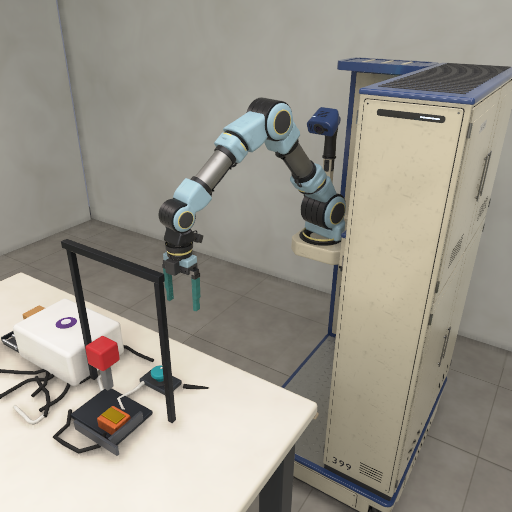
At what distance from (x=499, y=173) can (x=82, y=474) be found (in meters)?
2.148

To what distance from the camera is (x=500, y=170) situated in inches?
89.72

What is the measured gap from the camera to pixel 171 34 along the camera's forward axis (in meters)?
3.001

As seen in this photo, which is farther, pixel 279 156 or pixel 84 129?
pixel 84 129

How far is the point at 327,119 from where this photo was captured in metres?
1.610

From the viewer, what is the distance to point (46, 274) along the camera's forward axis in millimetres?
3298

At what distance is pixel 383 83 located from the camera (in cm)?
120.9

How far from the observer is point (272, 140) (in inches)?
49.46

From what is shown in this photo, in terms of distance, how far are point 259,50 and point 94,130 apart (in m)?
1.626

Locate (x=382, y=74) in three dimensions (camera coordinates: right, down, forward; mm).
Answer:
(475, -681, 1817)

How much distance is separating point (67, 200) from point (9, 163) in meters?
0.573

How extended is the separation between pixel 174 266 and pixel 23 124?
2.825 metres

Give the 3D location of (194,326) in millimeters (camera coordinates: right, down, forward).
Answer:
(-352, 404, 2773)

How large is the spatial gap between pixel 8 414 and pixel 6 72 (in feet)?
9.246

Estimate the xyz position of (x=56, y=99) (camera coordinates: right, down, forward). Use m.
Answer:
(-1.479, -1.160, 3.591)

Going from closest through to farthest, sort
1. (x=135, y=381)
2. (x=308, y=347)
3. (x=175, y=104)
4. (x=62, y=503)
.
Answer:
1. (x=62, y=503)
2. (x=135, y=381)
3. (x=308, y=347)
4. (x=175, y=104)

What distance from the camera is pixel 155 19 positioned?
3023 millimetres

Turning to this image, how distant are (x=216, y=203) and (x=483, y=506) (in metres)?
2.295

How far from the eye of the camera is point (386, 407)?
1.461 meters

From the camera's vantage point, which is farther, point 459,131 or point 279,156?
point 279,156

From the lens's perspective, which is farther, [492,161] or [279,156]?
[492,161]

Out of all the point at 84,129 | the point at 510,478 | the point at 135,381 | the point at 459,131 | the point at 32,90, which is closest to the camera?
the point at 459,131

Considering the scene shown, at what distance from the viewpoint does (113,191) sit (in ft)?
12.728
